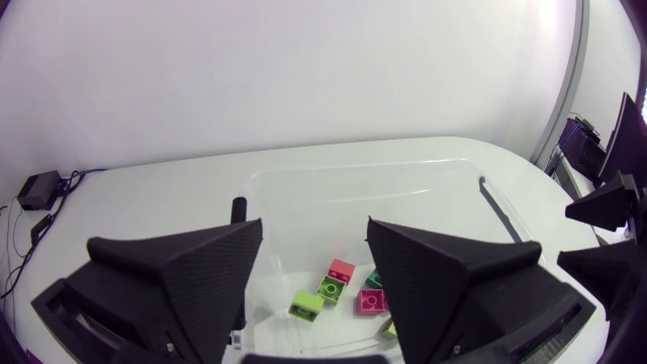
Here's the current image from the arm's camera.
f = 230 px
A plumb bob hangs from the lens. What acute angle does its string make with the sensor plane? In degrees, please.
43°
